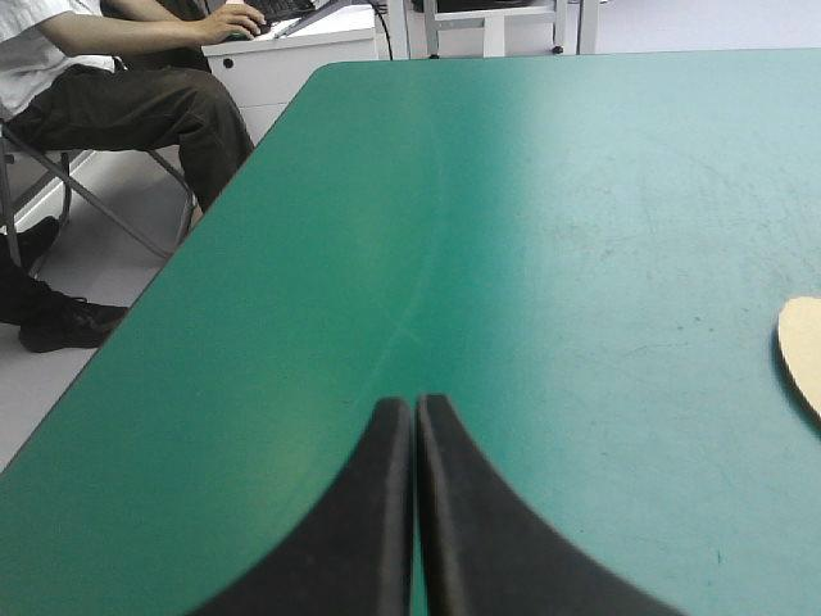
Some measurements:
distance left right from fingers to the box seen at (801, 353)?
Right 21.4cm

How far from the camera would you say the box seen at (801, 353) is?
About 34.6cm

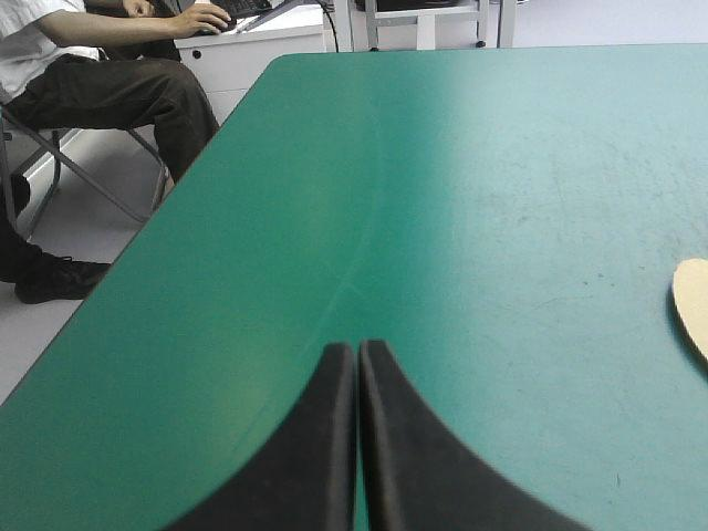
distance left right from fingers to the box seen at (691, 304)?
Right 21.5cm

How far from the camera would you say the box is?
About 34.7cm

